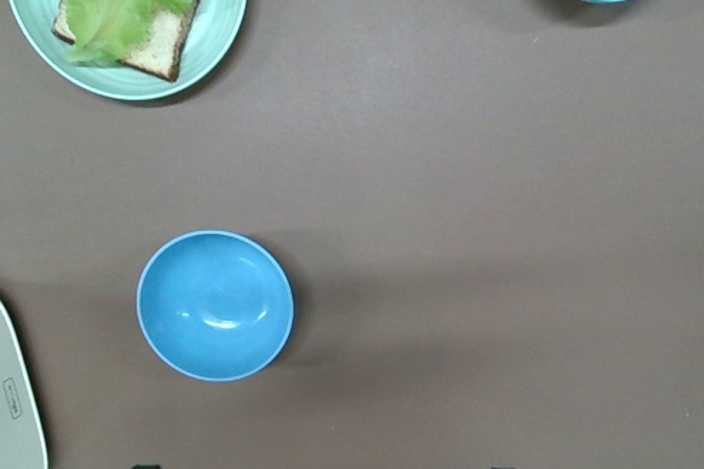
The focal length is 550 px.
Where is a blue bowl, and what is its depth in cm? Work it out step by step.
Location: (214, 294)
Opposite edges: (137, 306), (292, 306)
Size in the image = 292 − 137 = 155 px
Physical size ≈ 13.3 cm
Distance from the camera = focal length × physical size / size in the image = 550 × 13.3 / 155 = 47.2 cm
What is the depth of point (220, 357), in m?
0.50
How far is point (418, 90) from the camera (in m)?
0.49
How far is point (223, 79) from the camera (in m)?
0.49
